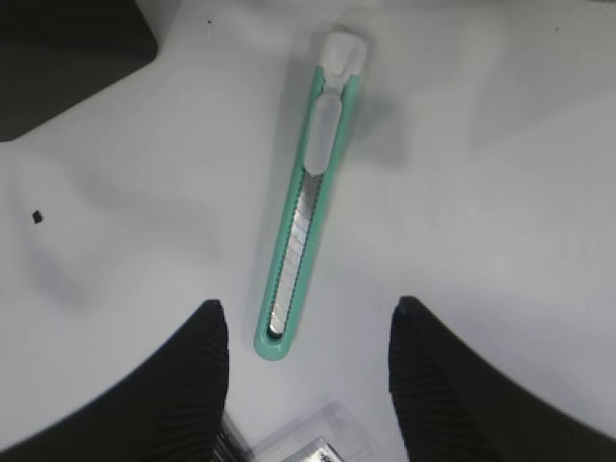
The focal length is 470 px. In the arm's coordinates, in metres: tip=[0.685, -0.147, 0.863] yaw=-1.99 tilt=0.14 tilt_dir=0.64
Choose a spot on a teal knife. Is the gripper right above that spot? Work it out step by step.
Teal knife: at (306, 202)
Spot straight below the gripper: (321, 222)
Error right in the image ≈ -0.006 m
Error up in the image ≈ 0.008 m
Image right, in the arm's axes = (cos(yaw), sin(yaw)) = (cos(-1.99), sin(-1.99)) = (-0.407, -0.913)
Image up, in the arm's axes = (-sin(yaw), cos(yaw)) = (0.913, -0.407)
Move = error right · image right + error up · image up = -0.006 · (-0.407, -0.913) + 0.008 · (0.913, -0.407) = (0.010, 0.002) m
New position = tip + move = (0.685, -0.147) + (0.010, 0.002) = (0.695, -0.145) m
Distance to move = √(0.010² + 0.002²) = 0.010 m
Lined up (within 0.02 m)? 0.010 < 0.02, so yes
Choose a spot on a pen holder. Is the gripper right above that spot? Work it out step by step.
Pen holder: at (68, 57)
Spot straight below the gripper: (321, 222)
Error right in the image ≈ -0.068 m
Error up in the image ≈ 0.060 m
Image right, in the arm's axes = (cos(yaw), sin(yaw)) = (cos(-1.99), sin(-1.99)) = (-0.407, -0.913)
Image up, in the arm's axes = (-sin(yaw), cos(yaw)) = (0.913, -0.407)
Move = error right · image right + error up · image up = -0.068 · (-0.407, -0.913) + 0.060 · (0.913, -0.407) = (0.082, 0.038) m
New position = tip + move = (0.685, -0.147) + (0.082, 0.038) = (0.767, -0.109) m
Distance to move = √(0.082² + 0.038²) = 0.090 m
Lined up (within 0.02 m)? 0.090 ≥ 0.02, so no
